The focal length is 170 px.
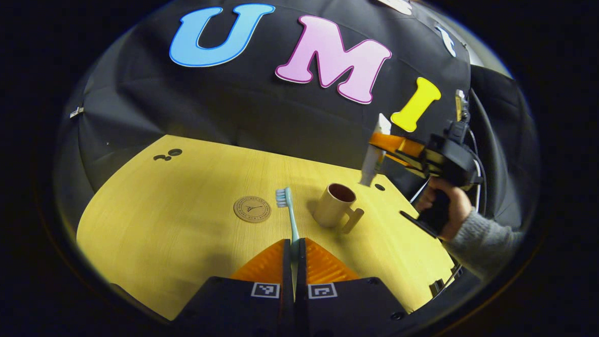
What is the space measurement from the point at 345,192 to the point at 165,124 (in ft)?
2.38

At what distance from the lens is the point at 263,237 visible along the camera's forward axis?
0.30m

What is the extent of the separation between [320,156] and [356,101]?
0.30 metres

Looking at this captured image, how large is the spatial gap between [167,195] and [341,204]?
430 millimetres

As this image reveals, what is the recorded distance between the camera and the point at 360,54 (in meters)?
0.39

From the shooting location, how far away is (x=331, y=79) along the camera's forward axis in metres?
0.45

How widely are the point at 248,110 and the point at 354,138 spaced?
0.43 meters

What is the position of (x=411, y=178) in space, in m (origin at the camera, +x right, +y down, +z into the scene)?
(0.691, 0.069, 0.830)

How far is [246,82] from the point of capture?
0.43 m

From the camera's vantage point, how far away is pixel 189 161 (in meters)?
0.46

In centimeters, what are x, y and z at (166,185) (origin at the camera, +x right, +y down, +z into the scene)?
(-36.3, 5.3, 33.1)

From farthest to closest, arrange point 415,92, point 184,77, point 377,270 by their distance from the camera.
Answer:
point 415,92
point 184,77
point 377,270

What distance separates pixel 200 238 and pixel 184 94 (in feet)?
1.71

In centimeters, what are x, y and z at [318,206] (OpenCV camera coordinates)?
(4.8, 10.7, 39.5)

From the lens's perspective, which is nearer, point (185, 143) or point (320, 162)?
point (185, 143)

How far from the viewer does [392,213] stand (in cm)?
54.2

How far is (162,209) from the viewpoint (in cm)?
26.4

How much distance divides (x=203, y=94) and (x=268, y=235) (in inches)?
20.85

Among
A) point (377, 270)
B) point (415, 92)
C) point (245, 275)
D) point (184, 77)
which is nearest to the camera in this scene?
point (245, 275)

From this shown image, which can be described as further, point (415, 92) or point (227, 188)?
point (415, 92)

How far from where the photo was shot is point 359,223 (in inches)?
16.94

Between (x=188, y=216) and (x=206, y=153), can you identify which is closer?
(x=188, y=216)

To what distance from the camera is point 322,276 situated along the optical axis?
7.8cm
